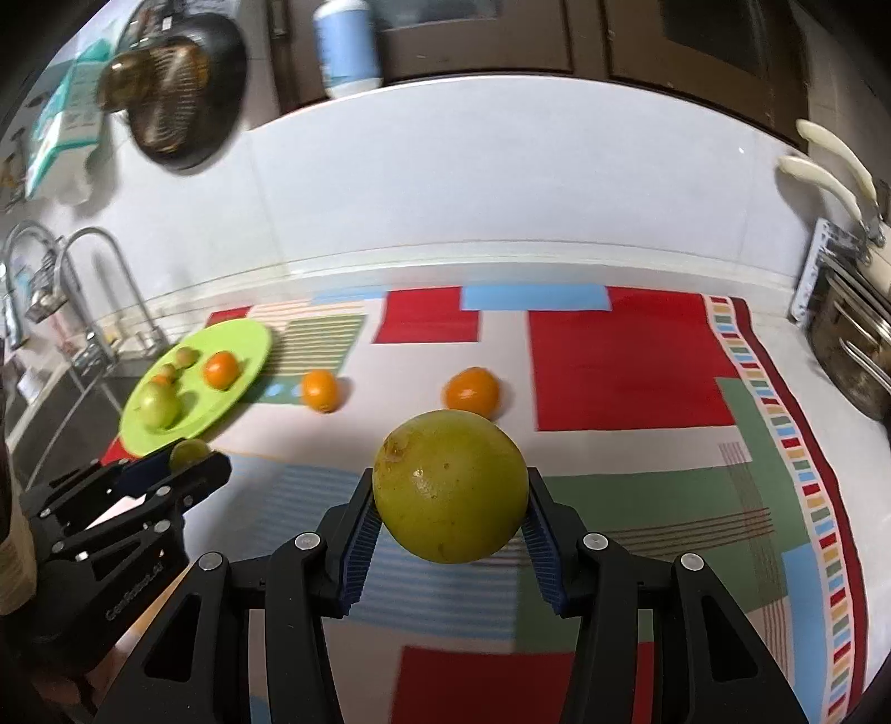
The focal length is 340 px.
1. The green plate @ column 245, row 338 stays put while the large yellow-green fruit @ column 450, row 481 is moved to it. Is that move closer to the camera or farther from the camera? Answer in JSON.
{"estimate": "farther"}
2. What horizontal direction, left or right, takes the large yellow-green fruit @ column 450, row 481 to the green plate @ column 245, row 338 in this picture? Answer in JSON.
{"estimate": "left"}
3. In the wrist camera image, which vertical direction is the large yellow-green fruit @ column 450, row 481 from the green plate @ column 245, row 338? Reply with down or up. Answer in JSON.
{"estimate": "down"}
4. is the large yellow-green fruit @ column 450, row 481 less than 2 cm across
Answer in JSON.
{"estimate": false}
